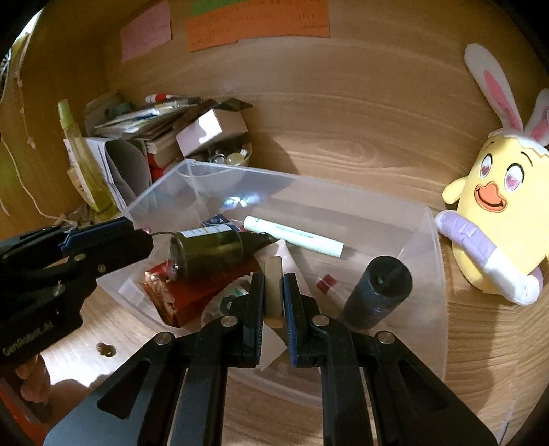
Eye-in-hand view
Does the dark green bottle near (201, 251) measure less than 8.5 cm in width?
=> Yes.
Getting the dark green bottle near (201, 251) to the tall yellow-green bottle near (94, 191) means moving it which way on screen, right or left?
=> Left.
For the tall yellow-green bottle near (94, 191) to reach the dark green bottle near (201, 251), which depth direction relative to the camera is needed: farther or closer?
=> Closer.
